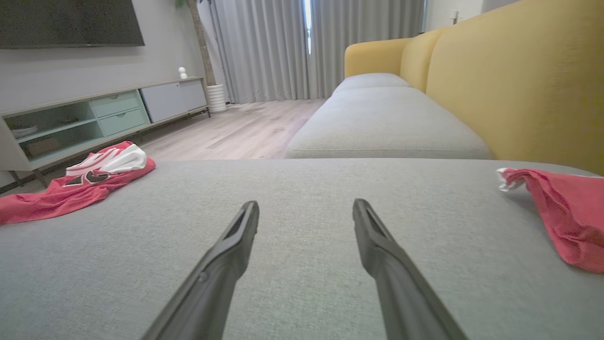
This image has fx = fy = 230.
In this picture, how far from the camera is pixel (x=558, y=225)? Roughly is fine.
The distance between the lens and pixel (x=558, y=225) is 21 centimetres.
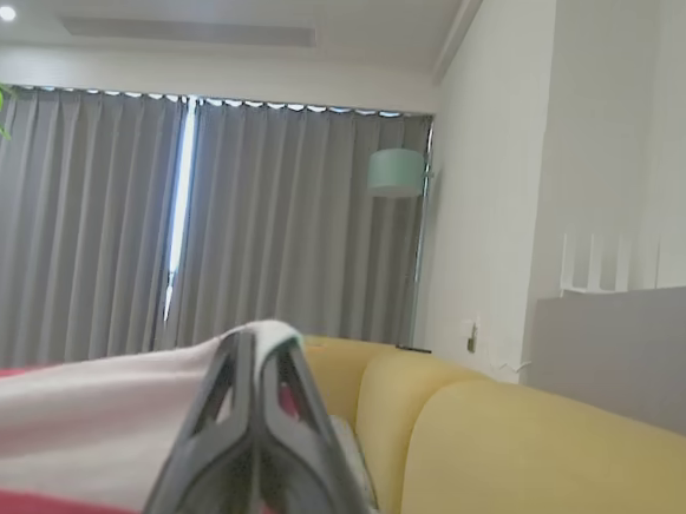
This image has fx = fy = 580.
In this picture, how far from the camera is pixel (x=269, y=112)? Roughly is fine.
The distance between the lens and pixel (x=269, y=112) is 370 centimetres.
